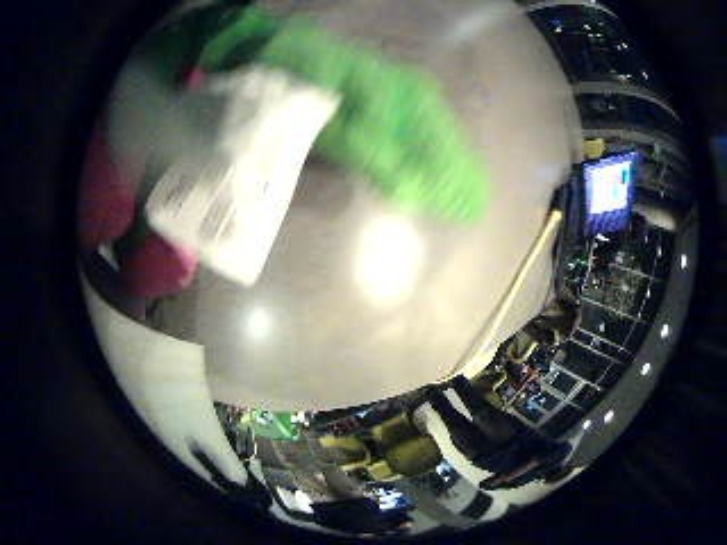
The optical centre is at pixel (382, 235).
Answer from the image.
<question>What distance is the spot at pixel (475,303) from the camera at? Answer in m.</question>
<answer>Estimated at 0.135 meters.</answer>
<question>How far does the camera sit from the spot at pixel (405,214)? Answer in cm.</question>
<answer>Approximately 8.5 centimeters.</answer>
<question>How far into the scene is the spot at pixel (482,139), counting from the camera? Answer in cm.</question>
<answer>Its depth is about 10.3 centimeters.</answer>
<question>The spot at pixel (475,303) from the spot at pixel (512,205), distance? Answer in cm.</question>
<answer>Close to 9.5 centimeters.</answer>
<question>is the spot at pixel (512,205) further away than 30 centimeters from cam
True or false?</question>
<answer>false</answer>
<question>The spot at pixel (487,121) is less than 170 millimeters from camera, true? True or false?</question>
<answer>true</answer>
